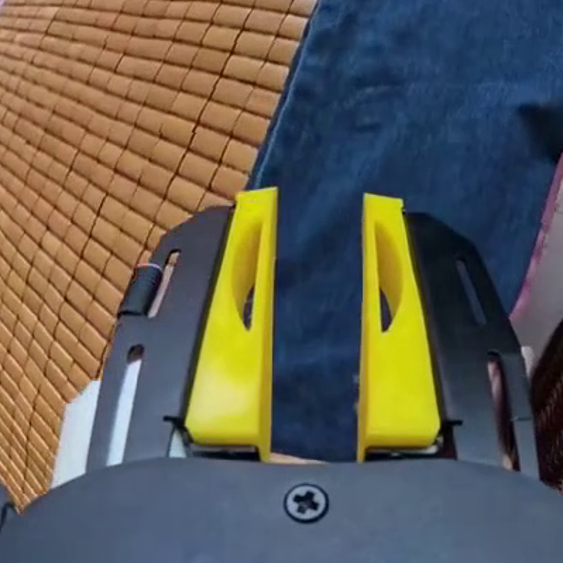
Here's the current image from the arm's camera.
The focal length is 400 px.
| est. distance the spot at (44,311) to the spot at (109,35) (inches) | 13.6 |
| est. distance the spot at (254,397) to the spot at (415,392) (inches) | 1.2 |
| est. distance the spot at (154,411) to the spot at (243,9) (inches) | 15.1 |
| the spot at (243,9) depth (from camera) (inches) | 12.9 |
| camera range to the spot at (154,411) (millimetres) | 71 |
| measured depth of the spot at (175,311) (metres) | 0.086 |
